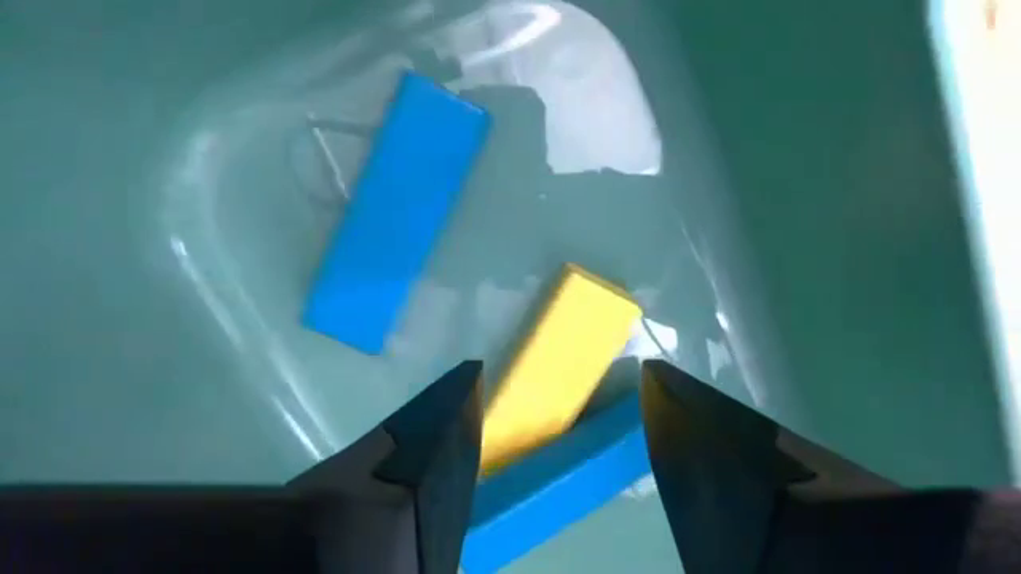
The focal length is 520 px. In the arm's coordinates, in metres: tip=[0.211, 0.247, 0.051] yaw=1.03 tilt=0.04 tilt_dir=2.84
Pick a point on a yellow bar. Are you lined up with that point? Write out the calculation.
Yellow bar: pixel (559, 369)
Where the gripper would land: (551, 305)
Offset right in the picture ≈ 0.002 m
Offset up in the picture ≈ -0.020 m
Picture right, in the arm's axes = (cos(yaw), sin(yaw)) = (cos(1.03), sin(1.03)) = (0.515, 0.857)
Picture up, in the arm's axes = (-sin(yaw), cos(yaw)) = (-0.857, 0.515)
Move = offset right * picture right + offset up * picture up = 0.002 * (0.515, 0.857) + (-0.020) * (-0.857, 0.515) = (0.018, -0.009) m
Goal = tip + move = (0.211, 0.247) + (0.018, -0.009) = (0.229, 0.238) m
Length of the move = sqrt(0.018^2 + (-0.009)^2) = 0.02012 m
Lined up (within 0.02 m)? 0.02012 >= 0.02, so no
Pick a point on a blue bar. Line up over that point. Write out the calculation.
Blue bar: pixel (396, 235)
Where the gripper would land: (551, 305)
Offset right in the picture ≈ -0.043 m
Offset up in the picture ≈ 0.022 m
Picture right, in the arm's axes = (cos(yaw), sin(yaw)) = (cos(1.03), sin(1.03)) = (0.515, 0.857)
Picture up, in the arm's axes = (-sin(yaw), cos(yaw)) = (-0.857, 0.515)
Move = offset right * picture right + offset up * picture up = -0.043 * (0.515, 0.857) + 0.022 * (-0.857, 0.515) = (-0.041, -0.026) m
Goal = tip + move = (0.211, 0.247) + (-0.041, -0.026) = (0.170, 0.221) m
Length of the move = sqrt((-0.041)^2 + (-0.026)^2) = 0.049 m
Lined up to begin with (within 0.02 m)? 0.049 >= 0.02, so no
